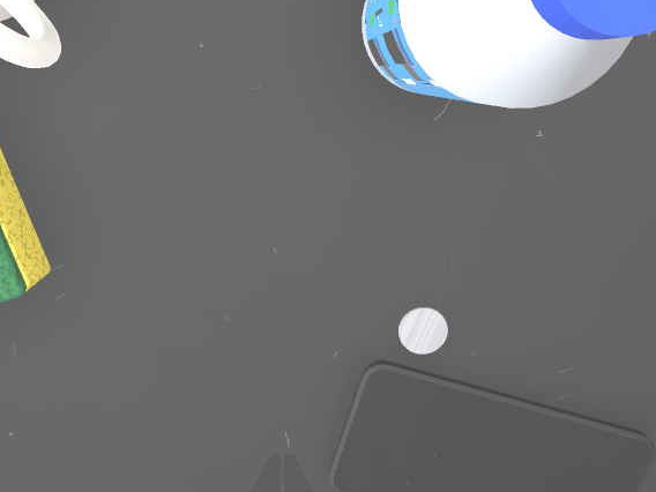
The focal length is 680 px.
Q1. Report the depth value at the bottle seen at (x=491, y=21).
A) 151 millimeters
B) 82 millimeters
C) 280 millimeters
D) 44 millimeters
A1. A

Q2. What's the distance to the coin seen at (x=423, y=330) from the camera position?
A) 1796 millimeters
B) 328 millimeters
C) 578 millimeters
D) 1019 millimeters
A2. B

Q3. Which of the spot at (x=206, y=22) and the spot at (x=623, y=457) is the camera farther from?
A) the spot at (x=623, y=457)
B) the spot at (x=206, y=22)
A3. A

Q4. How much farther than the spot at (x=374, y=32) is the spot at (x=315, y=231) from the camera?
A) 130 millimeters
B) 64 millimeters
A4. B

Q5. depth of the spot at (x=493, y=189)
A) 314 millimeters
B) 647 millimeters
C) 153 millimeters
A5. A

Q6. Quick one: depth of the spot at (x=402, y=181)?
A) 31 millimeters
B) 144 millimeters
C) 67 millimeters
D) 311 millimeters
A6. D

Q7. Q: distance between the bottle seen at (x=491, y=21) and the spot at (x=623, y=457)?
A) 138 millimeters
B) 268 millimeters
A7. B

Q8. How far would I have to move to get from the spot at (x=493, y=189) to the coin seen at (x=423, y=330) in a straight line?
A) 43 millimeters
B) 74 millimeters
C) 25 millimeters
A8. B

